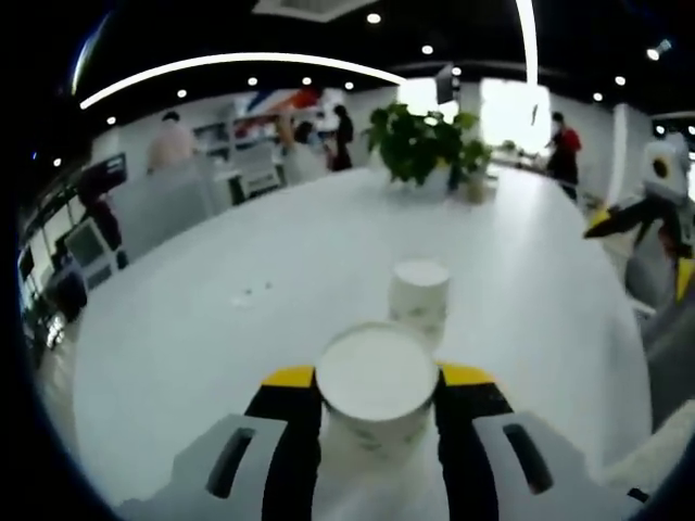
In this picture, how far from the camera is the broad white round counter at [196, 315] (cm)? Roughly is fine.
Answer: 28 cm
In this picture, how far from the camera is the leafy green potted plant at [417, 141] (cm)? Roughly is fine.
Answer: 54 cm
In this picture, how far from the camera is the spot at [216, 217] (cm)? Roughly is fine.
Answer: 70 cm
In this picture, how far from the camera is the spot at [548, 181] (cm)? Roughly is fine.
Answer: 116 cm
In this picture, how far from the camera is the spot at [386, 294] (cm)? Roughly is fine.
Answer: 31 cm
